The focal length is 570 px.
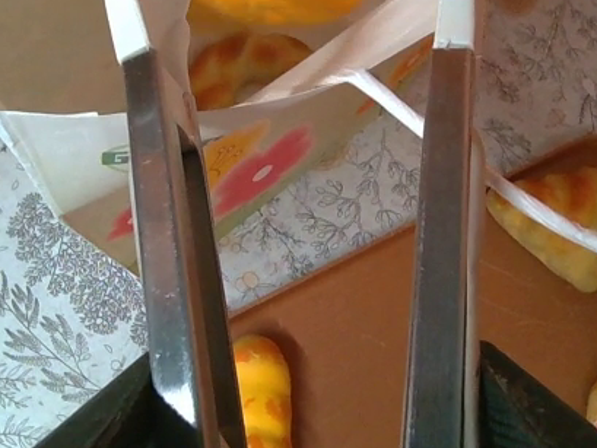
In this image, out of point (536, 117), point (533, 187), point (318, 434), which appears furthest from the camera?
point (536, 117)

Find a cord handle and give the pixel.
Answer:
(584, 240)

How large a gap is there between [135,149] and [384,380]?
0.958 ft

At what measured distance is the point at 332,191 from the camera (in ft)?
1.250

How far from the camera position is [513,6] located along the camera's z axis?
42.9 cm

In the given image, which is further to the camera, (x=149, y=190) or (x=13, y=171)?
(x=13, y=171)

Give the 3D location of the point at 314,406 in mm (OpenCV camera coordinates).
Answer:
(10, 107, 344)

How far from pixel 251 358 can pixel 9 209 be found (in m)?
0.181

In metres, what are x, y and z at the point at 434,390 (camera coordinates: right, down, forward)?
(0.018, 0.022, 0.076)

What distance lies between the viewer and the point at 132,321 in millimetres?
351

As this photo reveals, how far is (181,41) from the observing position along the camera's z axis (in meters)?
0.104

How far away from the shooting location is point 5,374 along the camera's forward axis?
33.8 cm

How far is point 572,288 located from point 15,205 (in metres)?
0.364

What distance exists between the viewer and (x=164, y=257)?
8.4 cm

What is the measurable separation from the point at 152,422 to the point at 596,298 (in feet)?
1.201

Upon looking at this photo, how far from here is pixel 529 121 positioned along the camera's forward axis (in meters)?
0.406

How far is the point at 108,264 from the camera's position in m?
0.357

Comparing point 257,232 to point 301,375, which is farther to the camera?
point 257,232
